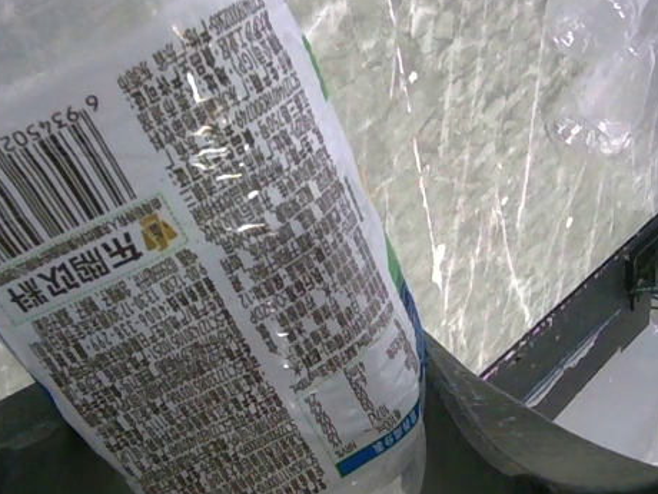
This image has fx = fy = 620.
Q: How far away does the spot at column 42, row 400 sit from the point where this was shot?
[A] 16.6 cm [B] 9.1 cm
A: B
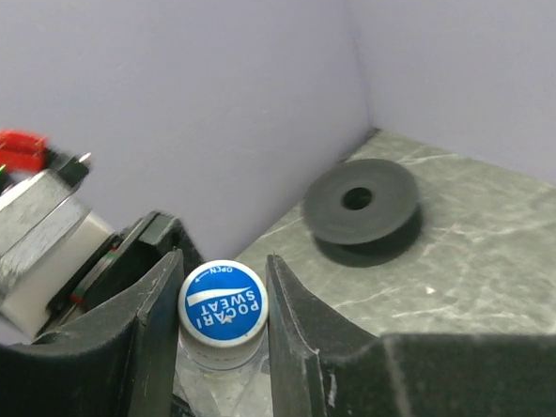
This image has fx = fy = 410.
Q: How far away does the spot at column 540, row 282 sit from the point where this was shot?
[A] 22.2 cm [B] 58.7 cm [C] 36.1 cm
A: B
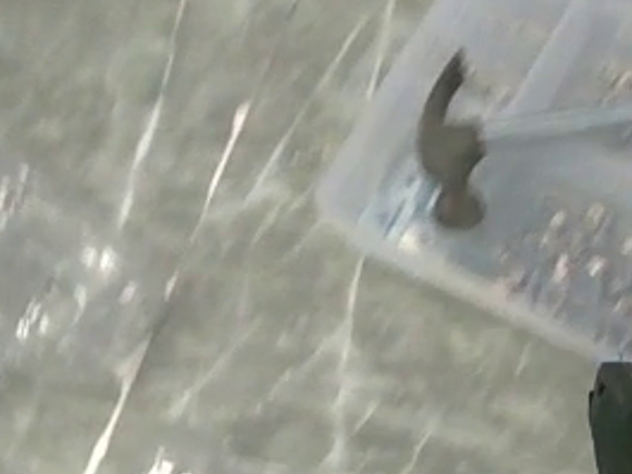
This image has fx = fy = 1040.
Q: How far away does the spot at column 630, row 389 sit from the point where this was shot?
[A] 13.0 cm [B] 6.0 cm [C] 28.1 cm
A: A
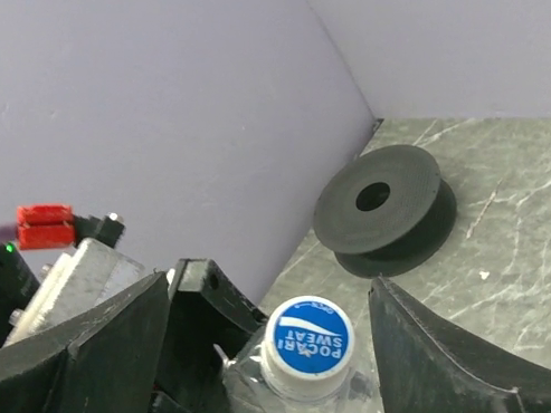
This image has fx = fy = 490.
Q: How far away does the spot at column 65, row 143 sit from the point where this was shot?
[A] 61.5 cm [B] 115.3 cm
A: A
